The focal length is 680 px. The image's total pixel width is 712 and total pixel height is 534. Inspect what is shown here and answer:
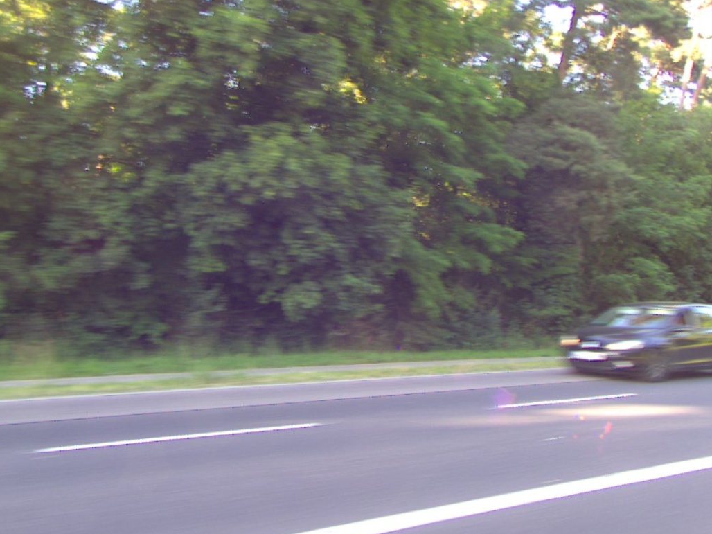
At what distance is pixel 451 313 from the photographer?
2272cm

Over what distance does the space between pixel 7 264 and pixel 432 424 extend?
10.4 metres

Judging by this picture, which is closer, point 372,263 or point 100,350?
point 100,350

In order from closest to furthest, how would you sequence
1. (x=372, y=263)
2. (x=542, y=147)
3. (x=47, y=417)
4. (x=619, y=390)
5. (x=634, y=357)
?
(x=47, y=417) < (x=619, y=390) < (x=634, y=357) < (x=372, y=263) < (x=542, y=147)

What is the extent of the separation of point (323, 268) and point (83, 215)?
6.04 meters

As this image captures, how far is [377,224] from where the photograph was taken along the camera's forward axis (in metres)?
16.9

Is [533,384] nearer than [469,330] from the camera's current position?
Yes

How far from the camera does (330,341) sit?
19.1 m

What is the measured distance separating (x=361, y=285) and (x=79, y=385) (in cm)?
858

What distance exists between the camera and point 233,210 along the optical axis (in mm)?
15220

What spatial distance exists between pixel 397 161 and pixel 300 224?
26.9ft

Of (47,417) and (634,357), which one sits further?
(634,357)

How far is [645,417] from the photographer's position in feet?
30.1

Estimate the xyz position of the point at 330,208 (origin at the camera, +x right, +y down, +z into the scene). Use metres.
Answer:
(-0.62, -1.28, 15.79)

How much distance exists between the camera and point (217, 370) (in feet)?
45.9

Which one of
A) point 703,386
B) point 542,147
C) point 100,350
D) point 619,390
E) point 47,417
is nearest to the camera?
point 47,417

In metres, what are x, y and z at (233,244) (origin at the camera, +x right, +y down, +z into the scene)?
(-2.89, -0.52, 15.83)

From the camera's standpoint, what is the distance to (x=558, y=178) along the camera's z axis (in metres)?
25.7

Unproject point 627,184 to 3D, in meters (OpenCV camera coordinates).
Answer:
(10.05, -2.95, 27.39)

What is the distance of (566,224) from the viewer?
2550 cm

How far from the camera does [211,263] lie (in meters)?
16.0

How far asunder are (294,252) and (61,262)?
17.6 feet

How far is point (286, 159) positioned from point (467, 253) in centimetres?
934
